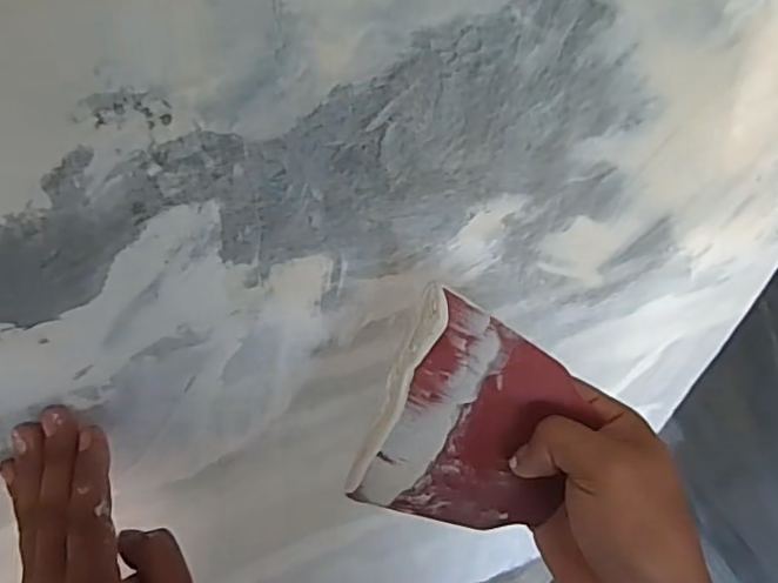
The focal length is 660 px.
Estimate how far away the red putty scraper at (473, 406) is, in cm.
33.7
